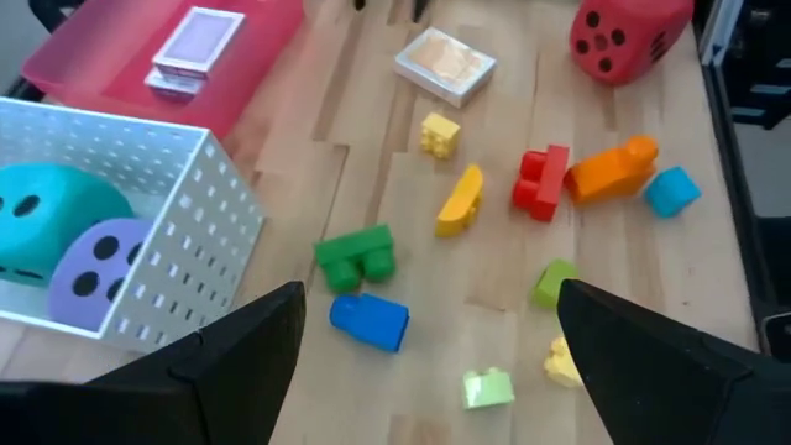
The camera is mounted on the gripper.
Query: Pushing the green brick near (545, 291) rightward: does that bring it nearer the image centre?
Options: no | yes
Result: no
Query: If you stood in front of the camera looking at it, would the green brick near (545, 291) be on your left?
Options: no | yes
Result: yes
